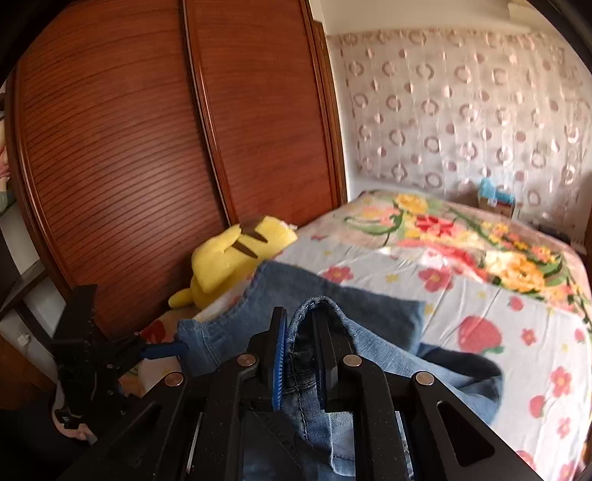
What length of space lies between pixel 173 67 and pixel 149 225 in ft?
1.827

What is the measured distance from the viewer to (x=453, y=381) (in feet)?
0.595

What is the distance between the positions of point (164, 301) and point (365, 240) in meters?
0.787

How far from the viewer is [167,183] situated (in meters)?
0.714

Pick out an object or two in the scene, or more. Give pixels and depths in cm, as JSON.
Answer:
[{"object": "floral-sheeted bed", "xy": [492, 300], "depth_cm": 26.2}]

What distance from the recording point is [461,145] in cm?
140.9

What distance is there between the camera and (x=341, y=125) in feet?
6.730

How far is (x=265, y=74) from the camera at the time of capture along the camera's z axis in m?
0.842

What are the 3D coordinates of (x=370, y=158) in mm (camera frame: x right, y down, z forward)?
(662, -745, 2022)

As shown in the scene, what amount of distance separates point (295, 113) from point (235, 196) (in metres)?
0.490

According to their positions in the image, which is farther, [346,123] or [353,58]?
[346,123]

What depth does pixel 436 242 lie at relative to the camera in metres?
0.871

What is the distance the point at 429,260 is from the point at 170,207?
85.9 centimetres

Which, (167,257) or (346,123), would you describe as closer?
(167,257)

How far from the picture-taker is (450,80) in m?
1.208

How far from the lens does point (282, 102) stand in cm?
94.9

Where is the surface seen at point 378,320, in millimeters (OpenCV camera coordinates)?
(87, 83, 236)

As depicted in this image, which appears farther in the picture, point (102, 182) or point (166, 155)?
point (166, 155)
